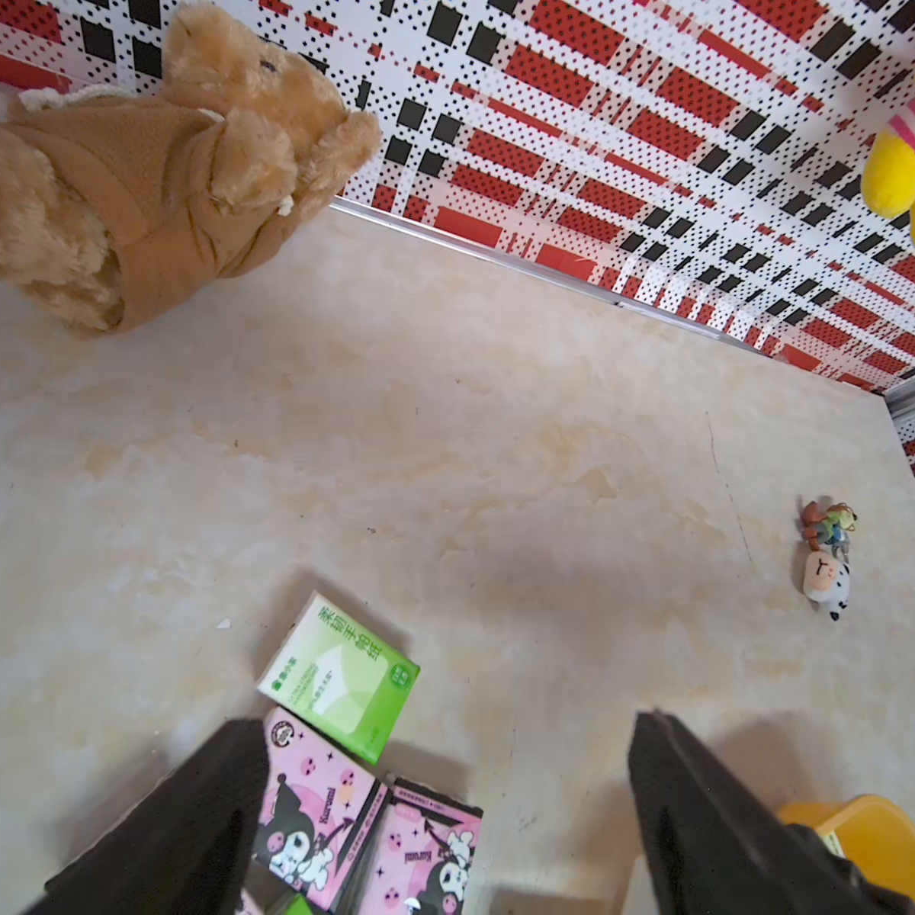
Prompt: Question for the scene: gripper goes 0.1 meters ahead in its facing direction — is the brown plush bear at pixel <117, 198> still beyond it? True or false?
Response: True

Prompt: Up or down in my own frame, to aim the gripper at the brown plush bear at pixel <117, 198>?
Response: Up

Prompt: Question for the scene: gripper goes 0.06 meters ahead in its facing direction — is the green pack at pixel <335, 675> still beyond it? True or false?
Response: True

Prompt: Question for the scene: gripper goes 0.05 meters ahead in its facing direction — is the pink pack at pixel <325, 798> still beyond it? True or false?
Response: True

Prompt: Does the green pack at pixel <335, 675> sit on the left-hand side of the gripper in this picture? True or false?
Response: True

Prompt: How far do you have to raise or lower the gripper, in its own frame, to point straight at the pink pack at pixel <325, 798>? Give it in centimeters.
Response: Down: 16.8 centimeters

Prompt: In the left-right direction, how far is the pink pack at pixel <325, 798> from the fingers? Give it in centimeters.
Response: Left: 5.9 centimeters

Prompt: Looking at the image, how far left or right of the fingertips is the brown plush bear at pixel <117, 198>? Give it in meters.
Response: Left: 0.156 meters

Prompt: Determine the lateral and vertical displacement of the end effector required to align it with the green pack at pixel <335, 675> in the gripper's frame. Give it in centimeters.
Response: Left: 5.8 centimeters and down: 13.4 centimeters

